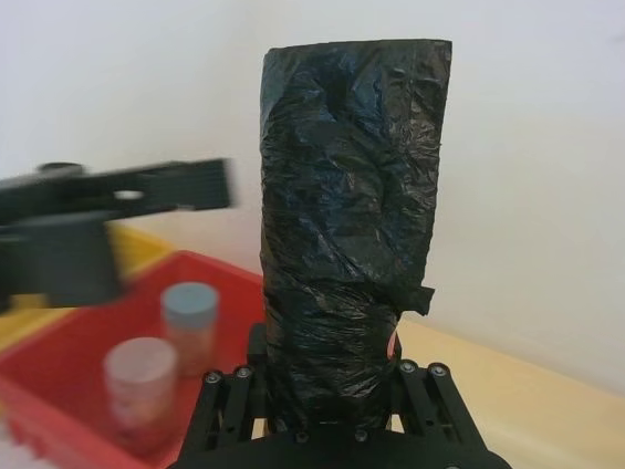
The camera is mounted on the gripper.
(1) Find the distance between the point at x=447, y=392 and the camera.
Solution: about 5.4 inches
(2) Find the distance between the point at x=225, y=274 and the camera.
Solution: about 19.1 inches
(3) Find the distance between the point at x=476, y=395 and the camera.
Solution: about 16.9 inches
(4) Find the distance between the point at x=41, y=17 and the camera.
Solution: about 22.1 inches
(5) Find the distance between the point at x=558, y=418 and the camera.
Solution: about 15.9 inches
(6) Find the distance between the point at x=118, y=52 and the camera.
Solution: about 20.8 inches
